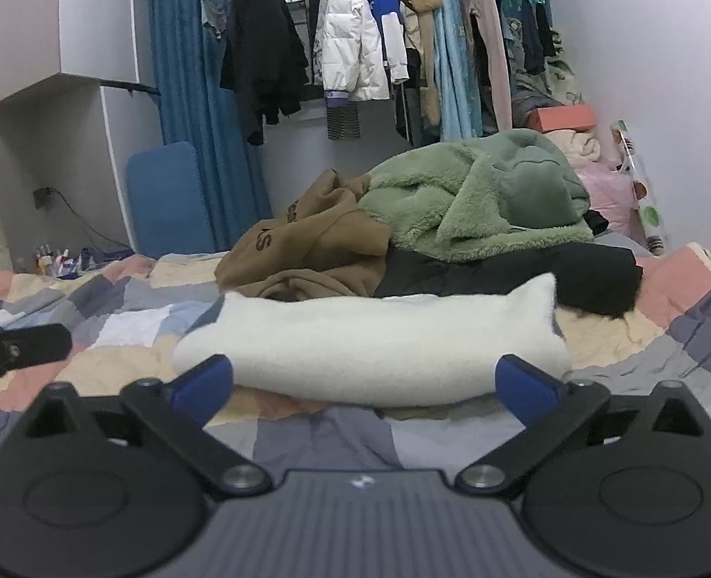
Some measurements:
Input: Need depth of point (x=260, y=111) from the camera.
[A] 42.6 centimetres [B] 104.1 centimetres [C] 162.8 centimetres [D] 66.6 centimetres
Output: [C]
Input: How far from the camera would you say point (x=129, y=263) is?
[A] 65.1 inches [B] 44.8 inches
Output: [B]
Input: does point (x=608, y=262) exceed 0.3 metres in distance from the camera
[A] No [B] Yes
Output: [B]
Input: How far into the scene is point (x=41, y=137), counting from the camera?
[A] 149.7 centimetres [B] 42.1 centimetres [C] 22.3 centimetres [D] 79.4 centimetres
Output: [A]
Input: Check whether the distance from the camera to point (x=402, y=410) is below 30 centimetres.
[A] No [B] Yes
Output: [A]
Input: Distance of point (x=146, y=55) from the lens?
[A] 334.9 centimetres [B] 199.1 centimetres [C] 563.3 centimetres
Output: [B]
